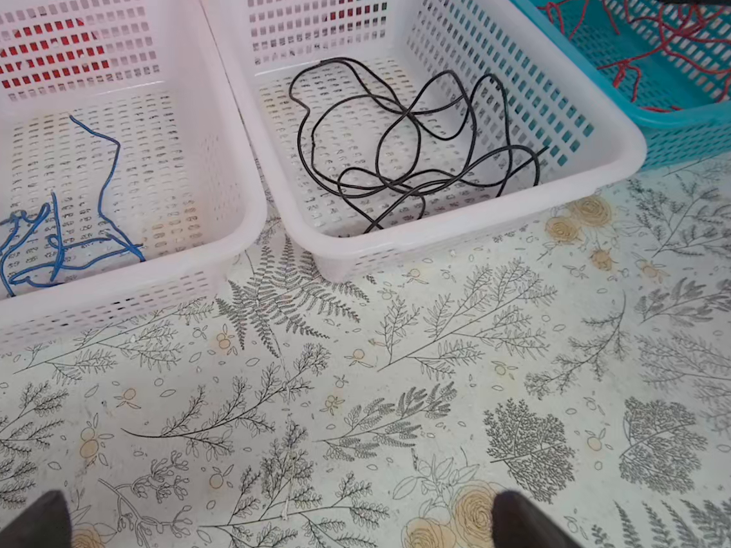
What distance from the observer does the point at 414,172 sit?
1.429 ft

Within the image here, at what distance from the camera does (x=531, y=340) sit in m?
0.37

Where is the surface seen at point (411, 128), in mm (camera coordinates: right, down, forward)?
(44, -143, 466)

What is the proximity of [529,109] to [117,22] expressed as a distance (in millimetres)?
410

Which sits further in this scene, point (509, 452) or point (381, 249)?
point (509, 452)

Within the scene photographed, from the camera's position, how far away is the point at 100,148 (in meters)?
0.41

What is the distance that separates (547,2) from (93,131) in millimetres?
585

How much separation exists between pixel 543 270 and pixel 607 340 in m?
0.07

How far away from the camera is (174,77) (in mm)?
454

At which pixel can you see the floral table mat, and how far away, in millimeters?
(353, 396), 326 millimeters

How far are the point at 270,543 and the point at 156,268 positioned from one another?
178mm

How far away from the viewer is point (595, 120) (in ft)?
1.16

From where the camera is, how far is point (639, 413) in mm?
352

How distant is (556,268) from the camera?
0.41 meters

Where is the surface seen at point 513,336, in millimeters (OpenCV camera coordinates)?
(111, 46, 368)

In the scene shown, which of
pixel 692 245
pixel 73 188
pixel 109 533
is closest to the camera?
pixel 109 533

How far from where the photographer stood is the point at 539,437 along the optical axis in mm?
331

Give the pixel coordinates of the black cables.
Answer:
(406, 142)

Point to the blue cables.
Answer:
(58, 257)

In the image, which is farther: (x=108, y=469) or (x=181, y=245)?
(x=181, y=245)
